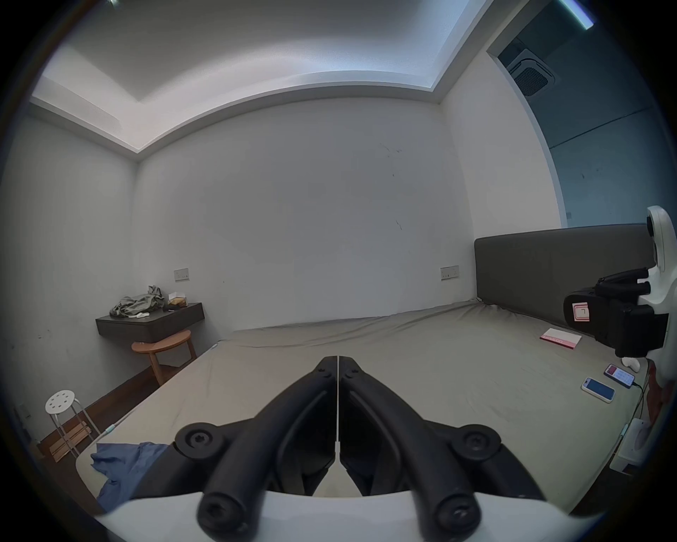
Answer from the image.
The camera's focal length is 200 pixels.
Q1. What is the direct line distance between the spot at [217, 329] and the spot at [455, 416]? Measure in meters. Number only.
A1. 1.66

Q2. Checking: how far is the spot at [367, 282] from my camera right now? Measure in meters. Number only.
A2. 1.42

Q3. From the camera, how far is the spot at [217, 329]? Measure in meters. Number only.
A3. 1.41

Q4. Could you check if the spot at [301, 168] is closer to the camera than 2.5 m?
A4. Yes.

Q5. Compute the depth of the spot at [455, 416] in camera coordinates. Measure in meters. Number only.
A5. 0.40

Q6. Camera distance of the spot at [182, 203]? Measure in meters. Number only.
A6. 1.33

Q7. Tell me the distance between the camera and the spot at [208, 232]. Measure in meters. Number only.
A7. 1.36

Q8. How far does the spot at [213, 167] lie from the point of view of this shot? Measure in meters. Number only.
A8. 1.33

